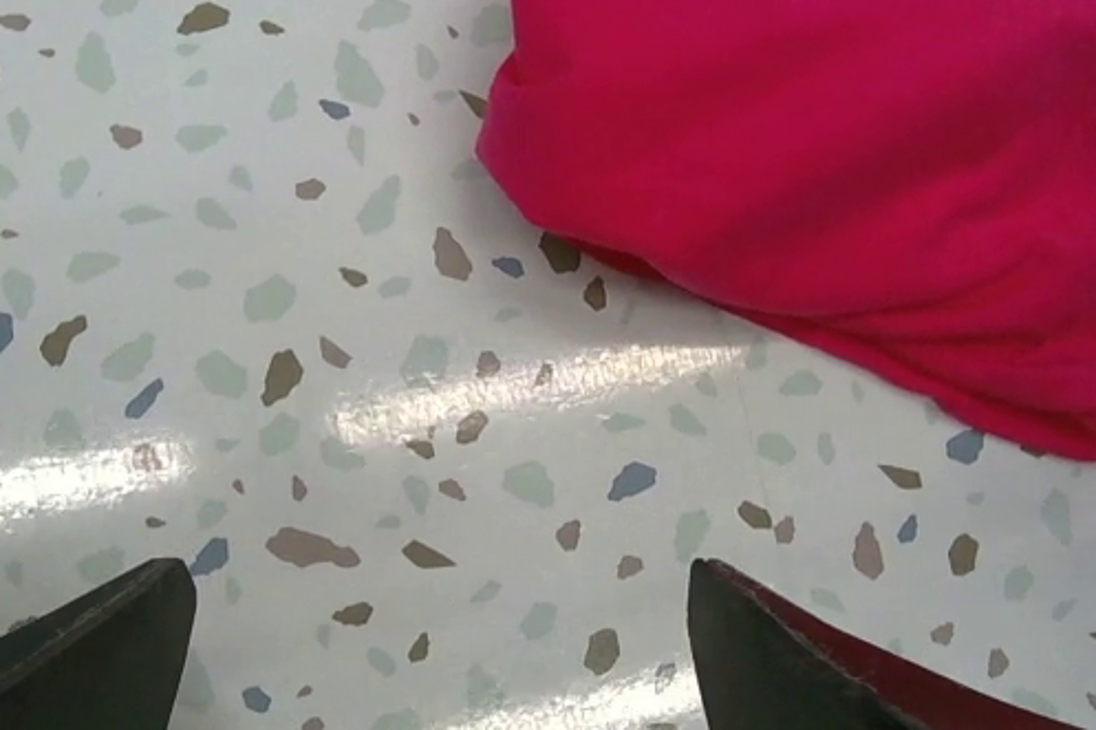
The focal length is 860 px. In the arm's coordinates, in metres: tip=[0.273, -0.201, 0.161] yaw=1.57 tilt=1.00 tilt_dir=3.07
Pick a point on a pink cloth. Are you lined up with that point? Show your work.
Pink cloth: at (854, 120)
Spot straight below the gripper: (403, 573)
Offset right in the image ≈ 0.137 m
Offset up in the image ≈ 0.141 m
Image right, in the arm's axes = (cos(yaw), sin(yaw)) = (cos(1.57), sin(1.57)) = (0.001, 1.000)
Image up, in the arm's axes = (-sin(yaw), cos(yaw)) = (-1.000, 0.001)
Move = offset right × image right + offset up × image up = 0.137 × (0.001, 1.000) + 0.141 × (-1.000, 0.001) = (-0.141, 0.137) m
Goal = tip + move = (0.273, -0.201) + (-0.141, 0.137) = (0.132, -0.064) m
Distance to move = √((-0.141)² + 0.137²) = 0.197 m
Lined up (within 0.02 m)? 0.197 ≥ 0.02, so no
